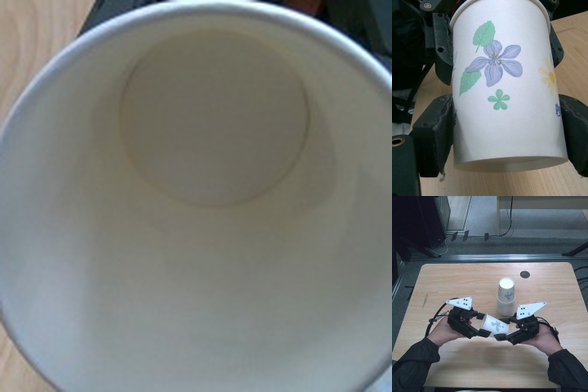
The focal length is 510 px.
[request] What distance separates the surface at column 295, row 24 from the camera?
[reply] Around 68 millimetres.
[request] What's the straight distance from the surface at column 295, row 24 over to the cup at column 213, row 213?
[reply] Around 82 millimetres.
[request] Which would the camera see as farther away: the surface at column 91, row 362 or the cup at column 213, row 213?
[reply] The cup at column 213, row 213.
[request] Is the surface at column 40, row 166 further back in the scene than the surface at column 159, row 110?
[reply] No.
